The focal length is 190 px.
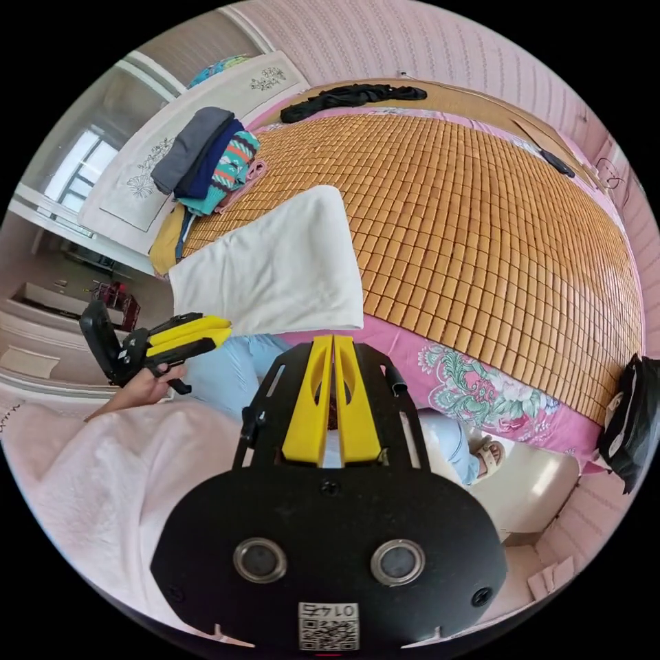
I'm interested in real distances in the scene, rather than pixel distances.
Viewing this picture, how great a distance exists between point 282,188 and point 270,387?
61.3 cm

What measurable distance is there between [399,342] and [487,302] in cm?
16.6

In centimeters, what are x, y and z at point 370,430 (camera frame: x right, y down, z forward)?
(1.4, 3.4, 6.5)

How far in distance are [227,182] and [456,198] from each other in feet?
2.134

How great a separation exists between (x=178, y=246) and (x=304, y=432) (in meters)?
0.877

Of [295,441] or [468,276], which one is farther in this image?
[468,276]

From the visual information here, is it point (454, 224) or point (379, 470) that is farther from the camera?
point (454, 224)

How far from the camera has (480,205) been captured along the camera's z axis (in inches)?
10.73

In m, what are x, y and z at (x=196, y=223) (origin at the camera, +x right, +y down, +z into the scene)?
(-0.565, -0.473, 0.604)

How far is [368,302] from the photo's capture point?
322 millimetres

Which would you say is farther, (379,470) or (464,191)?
(464,191)

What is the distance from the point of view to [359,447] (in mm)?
60

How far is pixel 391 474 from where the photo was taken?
0.046 m

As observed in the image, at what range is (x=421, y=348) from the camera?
0.279 meters

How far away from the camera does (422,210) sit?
0.313m

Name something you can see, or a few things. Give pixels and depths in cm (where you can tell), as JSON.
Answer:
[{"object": "black garment", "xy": [350, 96]}, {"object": "black bag", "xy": [632, 412]}, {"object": "mat", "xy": [481, 227], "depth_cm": 26.7}]

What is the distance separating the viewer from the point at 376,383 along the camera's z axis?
0.272 feet

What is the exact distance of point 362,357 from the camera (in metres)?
0.098
